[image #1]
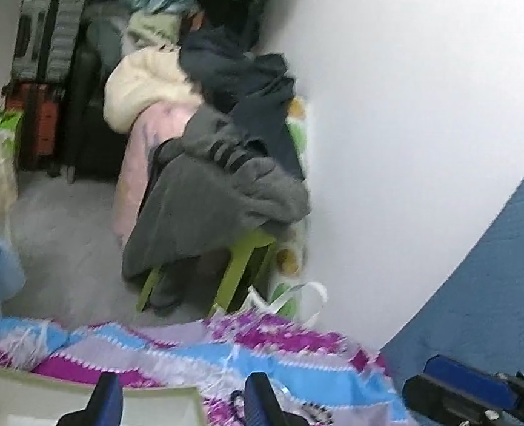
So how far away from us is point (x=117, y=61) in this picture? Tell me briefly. Looking through the camera, point (x=117, y=61) is about 1293 millimetres away.
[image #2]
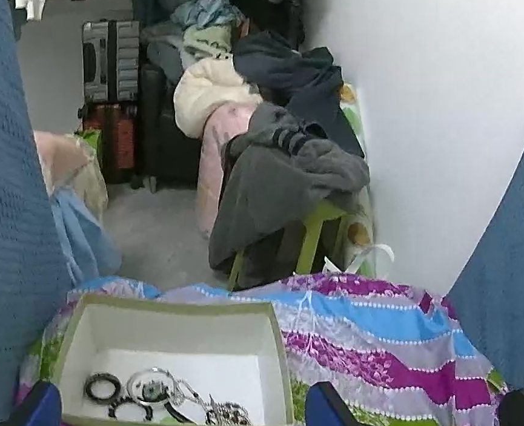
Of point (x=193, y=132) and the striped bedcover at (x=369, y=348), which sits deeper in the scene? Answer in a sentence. Between point (x=193, y=132) and the striped bedcover at (x=369, y=348), the object deeper in the scene is point (x=193, y=132).
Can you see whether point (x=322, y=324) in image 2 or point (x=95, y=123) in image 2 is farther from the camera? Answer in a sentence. Checking point (x=322, y=324) in image 2 against point (x=95, y=123) in image 2, the farther from the camera turns out to be point (x=95, y=123) in image 2.
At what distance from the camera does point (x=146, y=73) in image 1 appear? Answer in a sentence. The photo places point (x=146, y=73) in image 1 at a depth of 1194 millimetres.
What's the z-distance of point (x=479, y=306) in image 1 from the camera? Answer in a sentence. Along the camera's viewing axis, point (x=479, y=306) in image 1 is 547 millimetres out.
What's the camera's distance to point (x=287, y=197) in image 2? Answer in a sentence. The range from the camera to point (x=287, y=197) in image 2 is 934 millimetres.
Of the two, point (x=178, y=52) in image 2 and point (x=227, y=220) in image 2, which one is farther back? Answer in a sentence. As for point (x=178, y=52) in image 2 and point (x=227, y=220) in image 2, the farther away is point (x=178, y=52) in image 2.
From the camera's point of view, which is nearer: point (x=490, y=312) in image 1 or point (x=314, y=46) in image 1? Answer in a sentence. Measured from the camera, the closer of point (x=490, y=312) in image 1 and point (x=314, y=46) in image 1 is point (x=490, y=312) in image 1.
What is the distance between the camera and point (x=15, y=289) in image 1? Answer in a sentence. The z-distance from the camera to point (x=15, y=289) in image 1 is 580 millimetres.
